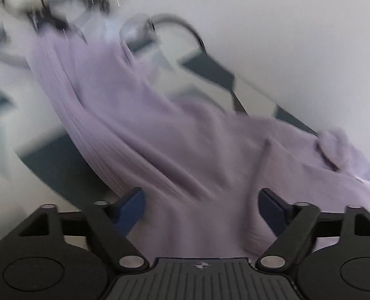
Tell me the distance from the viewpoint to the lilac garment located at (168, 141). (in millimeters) 267
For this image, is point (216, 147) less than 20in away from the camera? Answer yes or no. Yes
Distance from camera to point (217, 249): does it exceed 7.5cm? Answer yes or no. Yes
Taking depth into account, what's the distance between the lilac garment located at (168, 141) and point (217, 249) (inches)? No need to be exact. 5
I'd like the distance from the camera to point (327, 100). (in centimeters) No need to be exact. 36
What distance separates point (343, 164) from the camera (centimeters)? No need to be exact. 30
